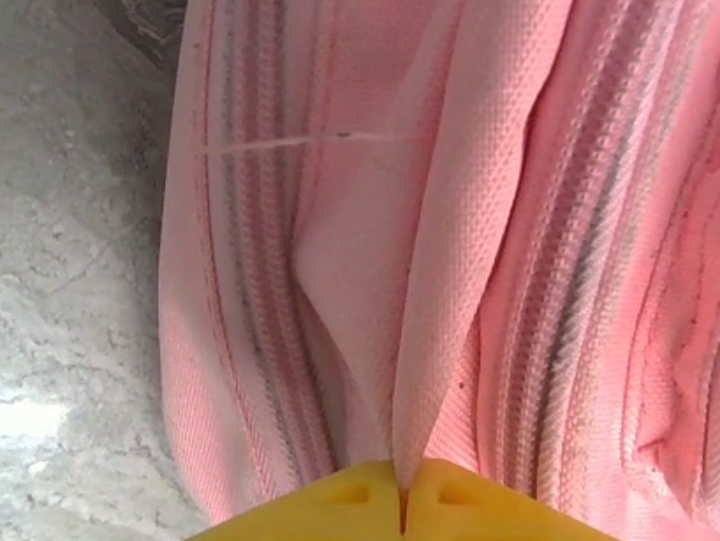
1. Which is the far one, the spot at pixel (344,76) or the spot at pixel (43,23)?
the spot at pixel (43,23)
2. Which is the far one, the spot at pixel (375,226) or the spot at pixel (317,379)?
the spot at pixel (317,379)
3. Please give distance of the spot at pixel (317,379) from the spot at pixel (432,353). No need to be exact.
41mm
4. Depth to the spot at pixel (648,66), please. No need to be exact.
74mm
5. The spot at pixel (676,34) — depth? No need to be exact.
74mm
